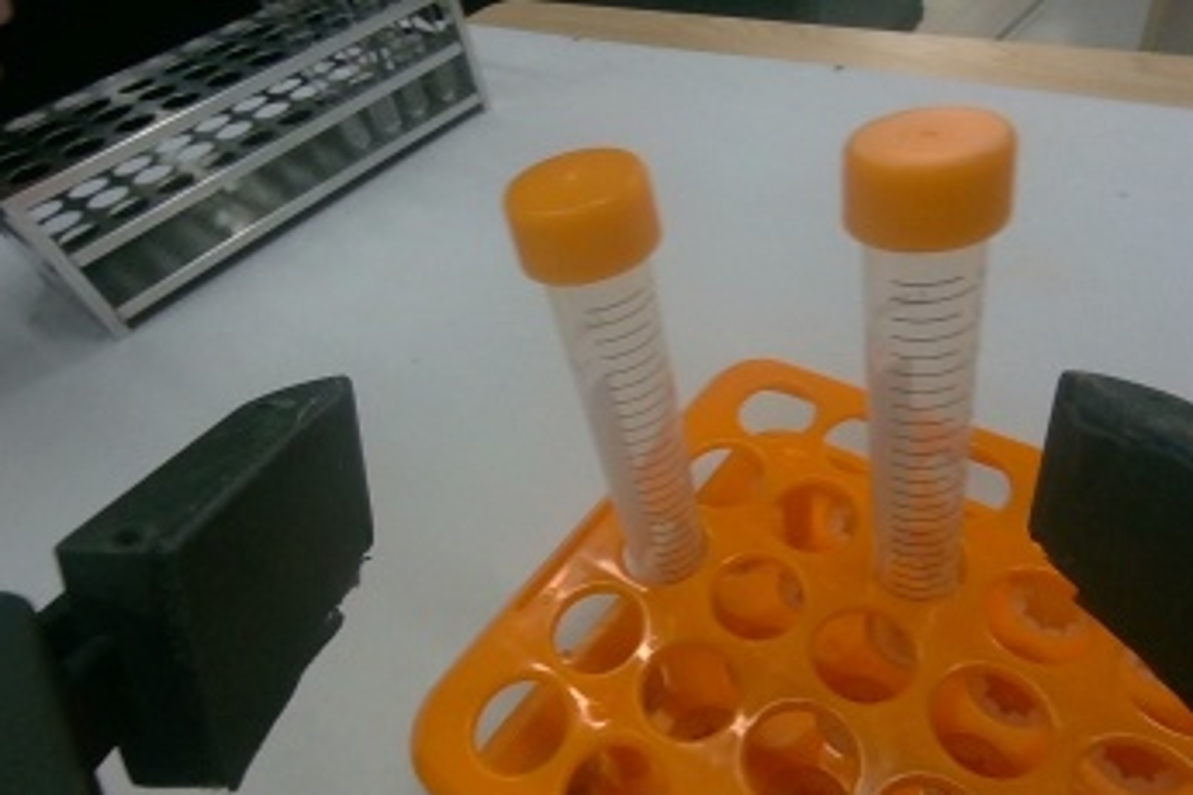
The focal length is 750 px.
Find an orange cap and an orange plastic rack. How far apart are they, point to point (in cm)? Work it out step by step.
Orange cap: at (928, 157), depth: about 9.1 cm
Orange plastic rack: at (755, 696), depth: about 13.2 cm
Gap in the image plane: about 8.2 cm
Depth gap = 13.2 - 9.1 = 4.1 cm
Straight-line distance = sqrt(gap in the image plane^2 + depth gap^2) = sqrt(8.2^2 + 4.1^2) = 9.2 cm
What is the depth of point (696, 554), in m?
0.152
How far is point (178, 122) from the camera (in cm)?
33.6
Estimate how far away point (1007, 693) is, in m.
0.128
